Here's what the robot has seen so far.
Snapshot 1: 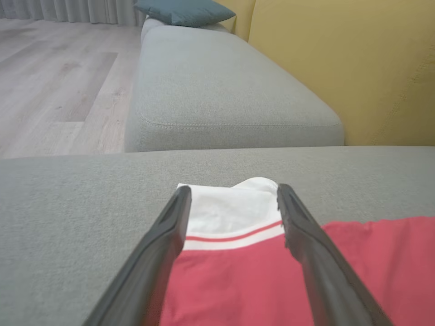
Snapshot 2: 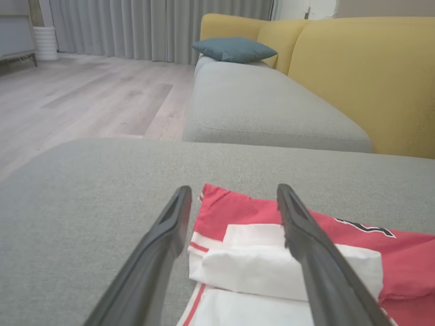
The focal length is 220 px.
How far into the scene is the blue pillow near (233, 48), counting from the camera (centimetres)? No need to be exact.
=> 155 cm
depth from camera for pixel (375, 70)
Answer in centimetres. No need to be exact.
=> 70 cm
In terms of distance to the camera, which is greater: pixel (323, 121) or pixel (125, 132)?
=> pixel (125, 132)
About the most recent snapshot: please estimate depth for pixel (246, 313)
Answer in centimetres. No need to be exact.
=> 15 cm
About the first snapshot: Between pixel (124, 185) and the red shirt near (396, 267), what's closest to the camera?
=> the red shirt near (396, 267)
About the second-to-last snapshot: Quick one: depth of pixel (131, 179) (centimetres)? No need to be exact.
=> 28 cm
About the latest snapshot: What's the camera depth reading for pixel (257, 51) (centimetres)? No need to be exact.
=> 160 cm
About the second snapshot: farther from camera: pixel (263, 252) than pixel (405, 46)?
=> no
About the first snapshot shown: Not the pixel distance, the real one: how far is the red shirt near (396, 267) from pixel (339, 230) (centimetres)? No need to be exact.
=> 6 cm
